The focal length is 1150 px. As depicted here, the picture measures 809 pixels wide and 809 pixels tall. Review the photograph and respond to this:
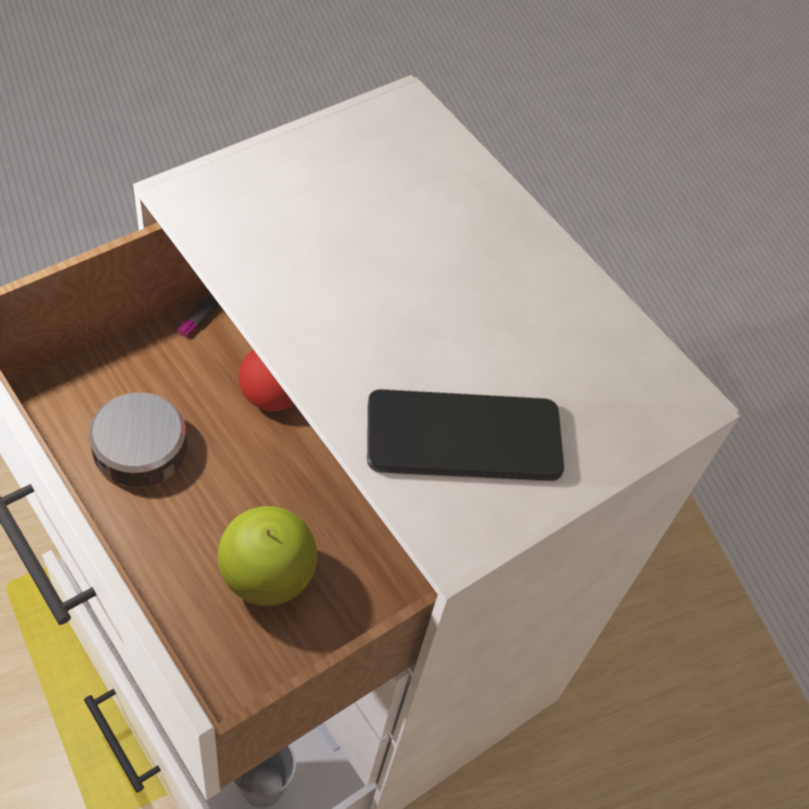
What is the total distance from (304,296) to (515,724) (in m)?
0.731

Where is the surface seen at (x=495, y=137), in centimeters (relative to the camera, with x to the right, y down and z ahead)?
(23.9, -69.9, 301.1)

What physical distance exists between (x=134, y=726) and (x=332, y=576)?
49.0cm

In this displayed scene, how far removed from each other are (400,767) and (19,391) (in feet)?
1.780

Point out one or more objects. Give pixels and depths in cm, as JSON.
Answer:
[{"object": "plug", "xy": [198, 316], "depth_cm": 113.2}, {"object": "can", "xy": [137, 439], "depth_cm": 102.1}]

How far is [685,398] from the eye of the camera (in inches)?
37.33

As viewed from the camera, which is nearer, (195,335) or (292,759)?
(195,335)

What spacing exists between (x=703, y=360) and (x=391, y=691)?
1.848m

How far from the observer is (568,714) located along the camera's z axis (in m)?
1.501

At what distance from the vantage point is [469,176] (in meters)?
1.063

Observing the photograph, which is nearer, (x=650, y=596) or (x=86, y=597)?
(x=86, y=597)

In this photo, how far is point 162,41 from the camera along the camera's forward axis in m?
3.078

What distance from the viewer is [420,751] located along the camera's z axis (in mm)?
1199

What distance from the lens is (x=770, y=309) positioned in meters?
2.782

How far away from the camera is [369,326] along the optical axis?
954mm

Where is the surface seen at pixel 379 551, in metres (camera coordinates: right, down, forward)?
(-0.022, 0.131, 1.025)

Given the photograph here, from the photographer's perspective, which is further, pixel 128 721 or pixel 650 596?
pixel 650 596

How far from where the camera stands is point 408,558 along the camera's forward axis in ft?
3.360
